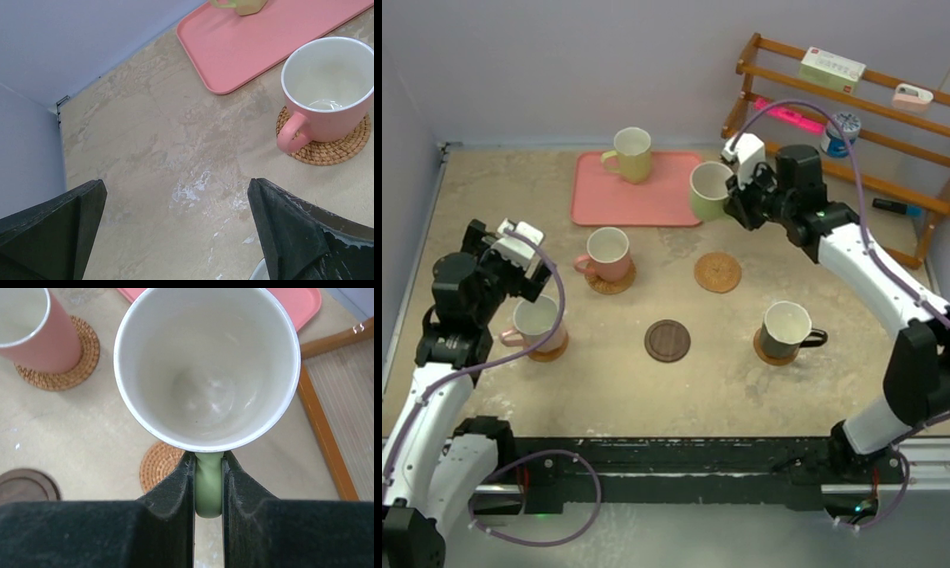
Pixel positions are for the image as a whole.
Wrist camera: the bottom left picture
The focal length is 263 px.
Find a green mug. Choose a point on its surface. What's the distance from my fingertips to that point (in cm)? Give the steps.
Where the fingertips would meet: pixel (209, 454), depth ≈ 15.0 cm
Green mug: pixel (207, 363), depth ≈ 16.8 cm
Forward = object depth − fingertip depth = 16.8 − 15.0 = 1.8 cm
Right of the fingertips ≈ -0.1 cm
Down from the fingertips ≈ -5.7 cm
Total distance = √(forward² + right² + down²) = √(1.8² + (-0.1)² + (-5.7)²) = 6.0 cm
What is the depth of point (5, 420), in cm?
32.4
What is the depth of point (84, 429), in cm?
33.3
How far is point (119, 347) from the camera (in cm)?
11.0
